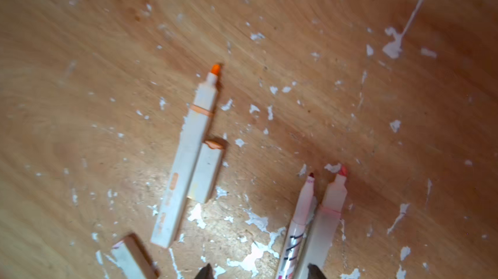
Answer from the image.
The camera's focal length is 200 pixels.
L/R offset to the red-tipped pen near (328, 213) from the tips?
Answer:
Best guess: 4.5 cm right.
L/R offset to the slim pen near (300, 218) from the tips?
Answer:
Best guess: 2.8 cm right.
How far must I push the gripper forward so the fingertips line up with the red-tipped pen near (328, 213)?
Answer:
Roughly 3.7 cm ahead of the tips.
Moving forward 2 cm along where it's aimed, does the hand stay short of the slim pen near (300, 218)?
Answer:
yes
